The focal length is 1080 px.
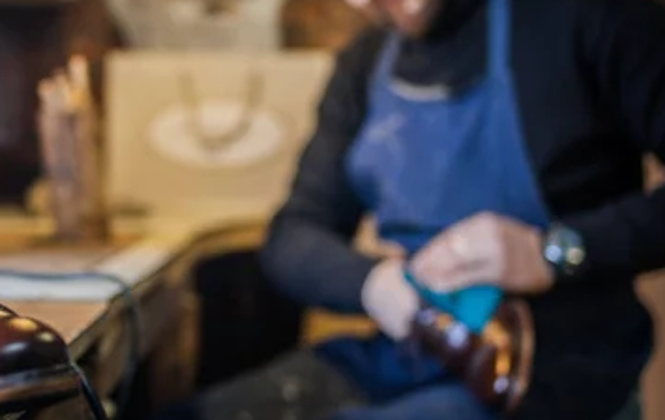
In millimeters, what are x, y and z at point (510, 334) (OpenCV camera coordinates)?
(217, 152, 1345)

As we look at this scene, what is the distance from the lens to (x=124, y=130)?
238 cm

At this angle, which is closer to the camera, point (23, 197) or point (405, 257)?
point (405, 257)

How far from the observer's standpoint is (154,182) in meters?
2.38

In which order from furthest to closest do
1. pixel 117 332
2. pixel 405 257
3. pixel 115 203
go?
1. pixel 115 203
2. pixel 405 257
3. pixel 117 332

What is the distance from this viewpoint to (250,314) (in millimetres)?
2620

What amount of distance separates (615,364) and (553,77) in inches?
15.6

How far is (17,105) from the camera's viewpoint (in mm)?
2715

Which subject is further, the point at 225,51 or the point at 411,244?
the point at 225,51

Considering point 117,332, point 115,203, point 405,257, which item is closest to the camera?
point 117,332

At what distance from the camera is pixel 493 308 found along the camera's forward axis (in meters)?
1.37

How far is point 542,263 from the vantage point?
1385mm

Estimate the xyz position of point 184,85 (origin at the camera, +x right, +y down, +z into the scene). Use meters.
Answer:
(-0.33, -0.28, 2.39)

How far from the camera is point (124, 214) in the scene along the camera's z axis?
2302 mm

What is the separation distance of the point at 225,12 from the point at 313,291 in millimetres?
1185

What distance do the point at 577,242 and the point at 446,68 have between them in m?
0.36

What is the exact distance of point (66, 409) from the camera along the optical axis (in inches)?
43.0

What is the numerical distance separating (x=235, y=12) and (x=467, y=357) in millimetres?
1447

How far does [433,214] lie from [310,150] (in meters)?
0.28

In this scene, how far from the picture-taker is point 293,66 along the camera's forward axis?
240cm

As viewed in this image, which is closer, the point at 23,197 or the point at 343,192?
the point at 343,192

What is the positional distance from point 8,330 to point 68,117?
113 centimetres

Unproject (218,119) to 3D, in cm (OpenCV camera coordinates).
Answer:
(-25, -20, 239)
